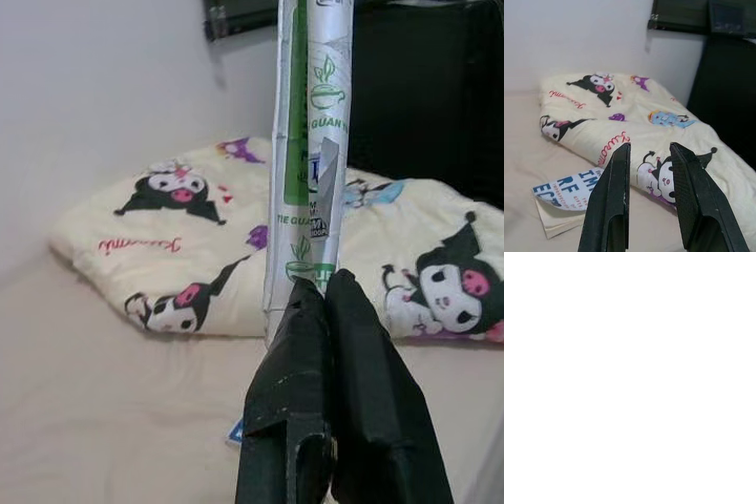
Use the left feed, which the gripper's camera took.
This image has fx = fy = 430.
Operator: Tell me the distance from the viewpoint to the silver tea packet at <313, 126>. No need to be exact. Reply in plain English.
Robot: Its depth is about 12 cm.
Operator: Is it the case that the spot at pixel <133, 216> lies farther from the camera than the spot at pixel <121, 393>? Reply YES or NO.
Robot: YES
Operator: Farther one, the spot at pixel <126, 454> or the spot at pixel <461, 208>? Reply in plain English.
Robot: The spot at pixel <461, 208>, by depth.
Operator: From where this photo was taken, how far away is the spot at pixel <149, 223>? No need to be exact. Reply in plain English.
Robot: It's 86 cm away.
